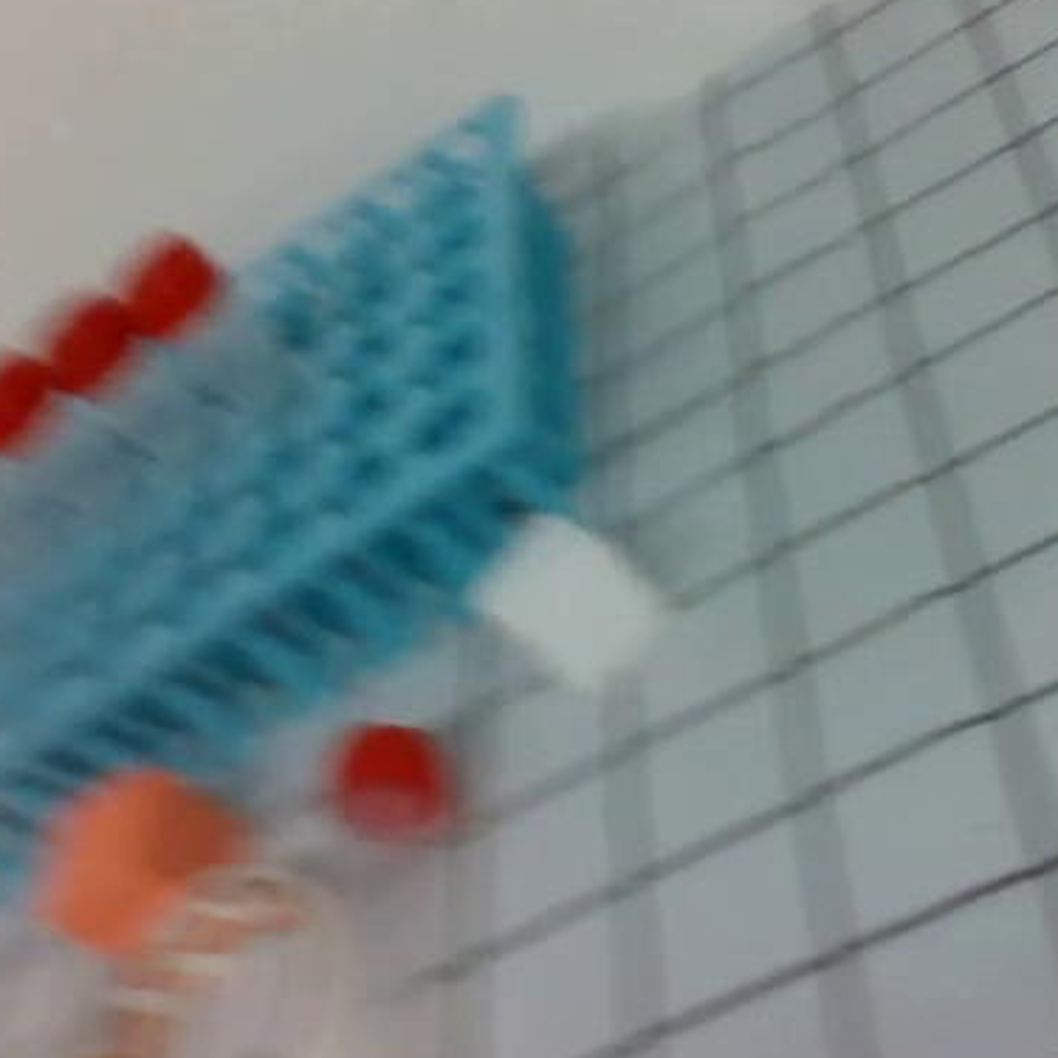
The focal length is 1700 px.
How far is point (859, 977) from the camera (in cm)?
30.8
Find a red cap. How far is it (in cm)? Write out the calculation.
Pixel: (173, 283)
Edge pixels: (133, 317), (208, 257)
Apparent span = √((208 − 133)² + (317 − 257)²) = 96 px
Physical span ≈ 2.5 cm
Distance from the camera = focal length × physical span ÷ apparent span = 1700 × 2.5 ÷ 96 = 44.3 cm
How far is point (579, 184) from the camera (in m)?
0.566
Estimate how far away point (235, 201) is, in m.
0.588
